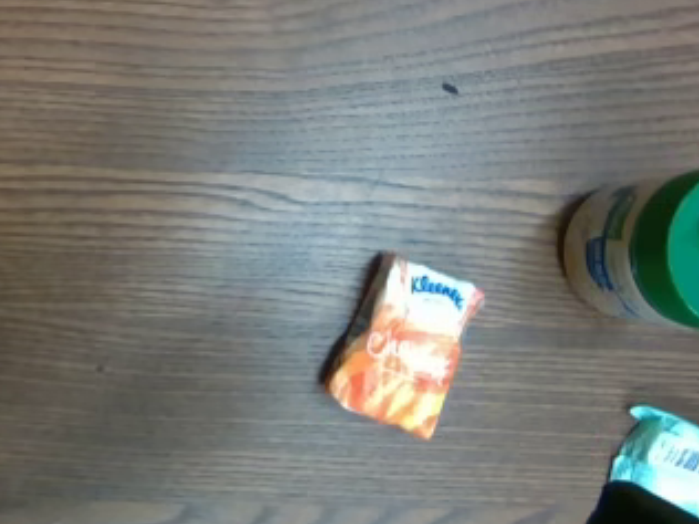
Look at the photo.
Depth to pixel [463, 374], please. A rough figure will do. Reply in plain English.
The range from the camera to pixel [463, 374] is 0.37 metres.
Guess how far pixel [144, 436] is from the lens. A rough figure will do. Reply in plain English.
Seen from the camera, pixel [144, 436] lies at a depth of 0.34 metres.
Estimate the real-world distance between pixel [144, 436] and pixel [268, 100]. A rough figure will do. Reply in plain English.
The estimated distance from pixel [268, 100] to pixel [144, 436] is 0.18 metres.
Depth of pixel [113, 87] from the viewer? A rough figure will do. Reply in plain English.
Pixel [113, 87] sits 0.34 metres from the camera.
Roughly how far is pixel [463, 374] from pixel [213, 36] in the actual scene? A rough figure will do. Reply in plain English.
Between pixel [463, 374] and pixel [213, 36], the distance is 0.21 metres.
Let me check the distance from pixel [113, 87] to pixel [138, 321]. A rough figure will do. Reply in plain English.
As the crow flies, pixel [113, 87] to pixel [138, 321] is 0.11 metres.
